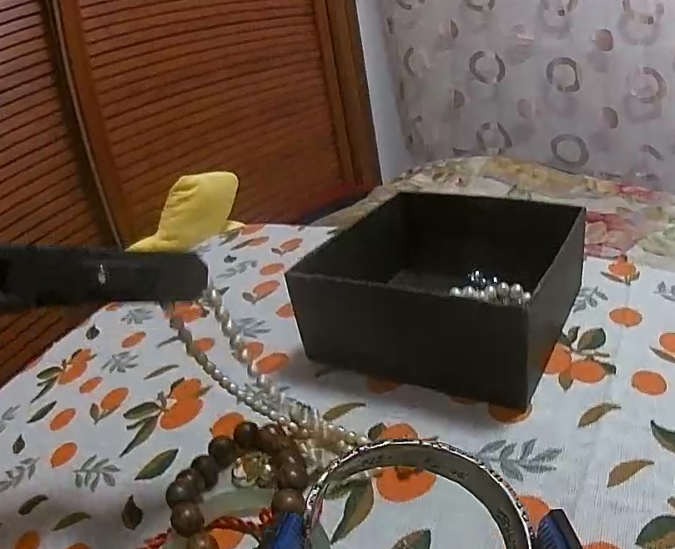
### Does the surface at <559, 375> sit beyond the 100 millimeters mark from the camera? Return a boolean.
true

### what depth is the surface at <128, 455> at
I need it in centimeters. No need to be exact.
25 centimeters

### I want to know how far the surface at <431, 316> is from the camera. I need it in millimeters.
224 millimeters

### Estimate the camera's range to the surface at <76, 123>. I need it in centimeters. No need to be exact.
83 centimeters

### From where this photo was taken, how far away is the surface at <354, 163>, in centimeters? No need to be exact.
148 centimeters

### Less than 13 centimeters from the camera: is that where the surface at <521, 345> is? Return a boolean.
false

